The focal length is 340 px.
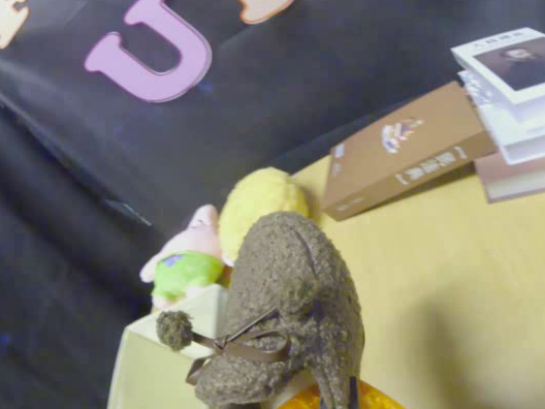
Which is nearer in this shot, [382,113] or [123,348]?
[123,348]

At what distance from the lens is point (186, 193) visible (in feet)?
3.261

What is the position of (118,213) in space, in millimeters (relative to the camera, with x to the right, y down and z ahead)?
(-500, 14, 1015)

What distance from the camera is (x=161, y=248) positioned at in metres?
1.072

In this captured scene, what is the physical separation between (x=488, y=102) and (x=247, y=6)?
0.537 m

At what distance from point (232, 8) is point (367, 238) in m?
0.617

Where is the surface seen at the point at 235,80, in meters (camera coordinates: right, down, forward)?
(-0.097, -0.334, 0.746)

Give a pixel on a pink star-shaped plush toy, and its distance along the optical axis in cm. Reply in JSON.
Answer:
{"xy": [184, 256], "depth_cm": 59.9}

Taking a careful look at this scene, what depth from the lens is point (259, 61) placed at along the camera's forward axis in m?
0.707

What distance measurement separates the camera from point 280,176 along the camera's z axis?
563 millimetres

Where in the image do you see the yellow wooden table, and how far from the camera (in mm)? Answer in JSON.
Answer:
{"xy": [501, 304], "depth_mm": 268}

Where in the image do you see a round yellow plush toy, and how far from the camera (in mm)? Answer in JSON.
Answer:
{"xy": [262, 201], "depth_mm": 521}

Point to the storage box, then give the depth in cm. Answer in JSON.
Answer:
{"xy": [145, 395], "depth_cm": 34.2}

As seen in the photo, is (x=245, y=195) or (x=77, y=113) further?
(x=77, y=113)

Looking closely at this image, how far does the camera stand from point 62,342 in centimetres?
65.8

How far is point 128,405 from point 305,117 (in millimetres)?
739

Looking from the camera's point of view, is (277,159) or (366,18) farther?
(277,159)

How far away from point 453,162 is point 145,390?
51.4 cm

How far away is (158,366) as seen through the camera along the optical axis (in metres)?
0.386

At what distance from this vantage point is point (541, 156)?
29.9 centimetres

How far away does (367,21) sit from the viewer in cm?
59.5

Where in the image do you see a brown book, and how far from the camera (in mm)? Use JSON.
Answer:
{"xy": [404, 151], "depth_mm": 430}
